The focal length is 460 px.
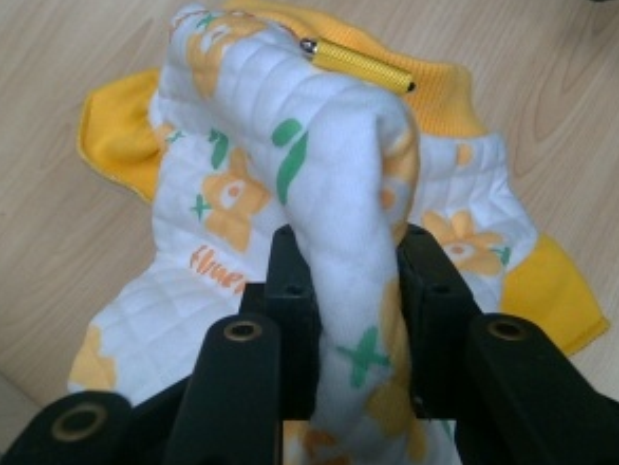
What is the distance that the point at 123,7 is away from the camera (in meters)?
0.33

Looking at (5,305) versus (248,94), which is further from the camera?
(5,305)

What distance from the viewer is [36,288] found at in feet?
0.94

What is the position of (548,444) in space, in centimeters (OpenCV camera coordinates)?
(2.7, 2.4, 5.1)

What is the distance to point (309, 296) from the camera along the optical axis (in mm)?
79

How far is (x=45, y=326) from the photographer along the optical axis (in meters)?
0.28

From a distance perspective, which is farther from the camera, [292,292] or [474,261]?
[474,261]

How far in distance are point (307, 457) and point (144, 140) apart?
0.14 meters

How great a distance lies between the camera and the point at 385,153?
8.9 cm

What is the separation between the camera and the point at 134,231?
0.955 feet

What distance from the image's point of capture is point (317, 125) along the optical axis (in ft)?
0.28

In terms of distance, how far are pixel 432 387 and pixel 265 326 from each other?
0.03 metres

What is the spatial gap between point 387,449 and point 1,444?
195 mm

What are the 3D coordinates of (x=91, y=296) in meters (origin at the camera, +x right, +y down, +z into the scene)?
(-0.136, 0.040, 0.283)

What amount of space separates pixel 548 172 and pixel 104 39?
1.033 ft

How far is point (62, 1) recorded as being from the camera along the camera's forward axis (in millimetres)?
336

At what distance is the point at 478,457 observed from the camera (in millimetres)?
71

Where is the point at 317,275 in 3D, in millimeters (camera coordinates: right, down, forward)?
(1, 8, 83)

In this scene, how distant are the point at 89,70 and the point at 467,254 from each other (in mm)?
297

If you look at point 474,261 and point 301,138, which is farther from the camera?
point 474,261

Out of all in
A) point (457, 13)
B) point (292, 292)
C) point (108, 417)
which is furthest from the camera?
point (457, 13)

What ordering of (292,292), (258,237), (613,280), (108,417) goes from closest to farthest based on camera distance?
1. (108,417)
2. (292,292)
3. (258,237)
4. (613,280)

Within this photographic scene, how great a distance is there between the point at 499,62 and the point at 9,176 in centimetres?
33.7
